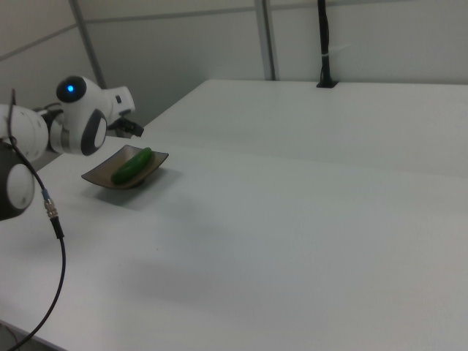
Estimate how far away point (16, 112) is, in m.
0.770
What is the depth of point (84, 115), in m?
1.008
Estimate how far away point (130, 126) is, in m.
1.226
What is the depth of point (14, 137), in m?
0.742
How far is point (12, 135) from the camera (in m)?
0.737
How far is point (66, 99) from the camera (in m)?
0.987
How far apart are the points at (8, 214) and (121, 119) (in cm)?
58.6
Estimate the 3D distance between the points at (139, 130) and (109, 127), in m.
0.104
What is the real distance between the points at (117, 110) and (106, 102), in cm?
4.3
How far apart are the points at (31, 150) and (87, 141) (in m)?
0.227
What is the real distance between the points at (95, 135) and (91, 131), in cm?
1.3
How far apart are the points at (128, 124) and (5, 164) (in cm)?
59.7
